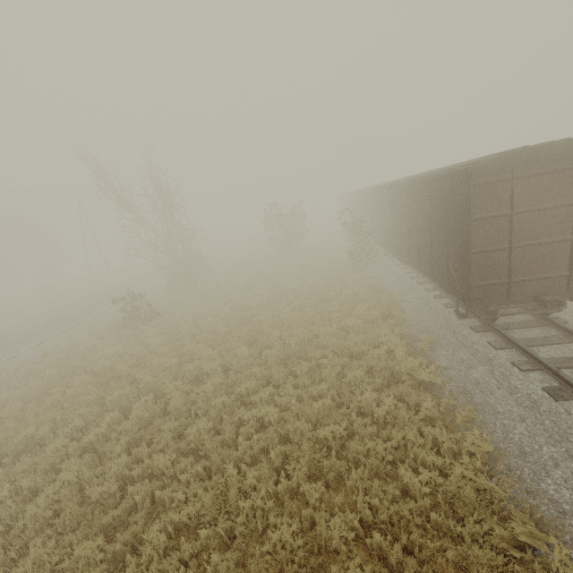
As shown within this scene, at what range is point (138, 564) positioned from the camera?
4727 millimetres

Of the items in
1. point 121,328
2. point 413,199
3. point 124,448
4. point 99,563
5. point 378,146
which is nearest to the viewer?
point 99,563

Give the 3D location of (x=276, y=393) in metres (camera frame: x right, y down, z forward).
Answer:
(-0.30, 3.11, 8.34)

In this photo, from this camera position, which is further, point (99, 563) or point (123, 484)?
point (123, 484)

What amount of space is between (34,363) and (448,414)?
17.1m

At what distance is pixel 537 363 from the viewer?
22.4 feet

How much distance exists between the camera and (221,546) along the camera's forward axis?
492cm

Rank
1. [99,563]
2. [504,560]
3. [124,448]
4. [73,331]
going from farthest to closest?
[73,331] → [124,448] → [99,563] → [504,560]

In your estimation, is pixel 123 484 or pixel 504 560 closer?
pixel 504 560

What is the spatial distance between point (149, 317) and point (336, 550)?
14.9 meters

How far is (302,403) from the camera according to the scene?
809 cm

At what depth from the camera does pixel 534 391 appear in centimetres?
613

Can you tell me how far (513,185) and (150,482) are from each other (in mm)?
10923

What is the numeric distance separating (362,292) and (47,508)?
1268 centimetres

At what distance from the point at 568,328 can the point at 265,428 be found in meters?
8.54

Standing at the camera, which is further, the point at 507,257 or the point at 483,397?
the point at 507,257

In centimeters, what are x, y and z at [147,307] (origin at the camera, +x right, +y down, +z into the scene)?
(-784, 119, 1614)

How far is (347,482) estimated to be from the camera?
214 inches

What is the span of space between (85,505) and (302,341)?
7383 mm

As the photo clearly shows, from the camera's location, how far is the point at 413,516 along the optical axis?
480 centimetres

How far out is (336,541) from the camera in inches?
177

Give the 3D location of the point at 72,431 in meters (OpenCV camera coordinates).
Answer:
(-6.11, 4.14, 8.20)

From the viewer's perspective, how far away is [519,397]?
20.2 ft
